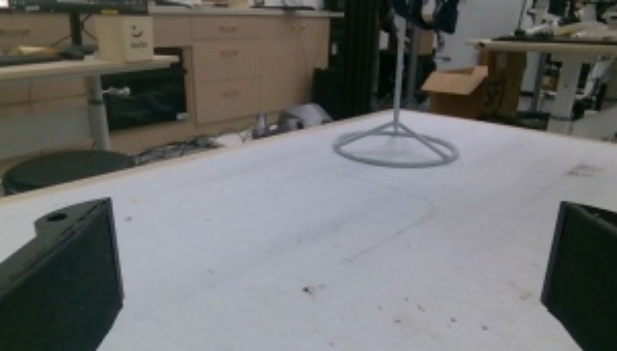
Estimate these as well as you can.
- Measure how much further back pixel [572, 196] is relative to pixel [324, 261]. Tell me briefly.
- Close to 11.7 centimeters.
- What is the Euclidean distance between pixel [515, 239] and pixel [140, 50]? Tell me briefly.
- They're about 153.5 centimeters apart.
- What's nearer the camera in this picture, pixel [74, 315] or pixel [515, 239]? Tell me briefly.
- Pixel [74, 315], by the look of it.
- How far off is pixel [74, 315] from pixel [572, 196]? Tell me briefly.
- Best guess: 41.2 centimeters.
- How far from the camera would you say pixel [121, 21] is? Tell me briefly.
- Close to 148.7 centimeters.
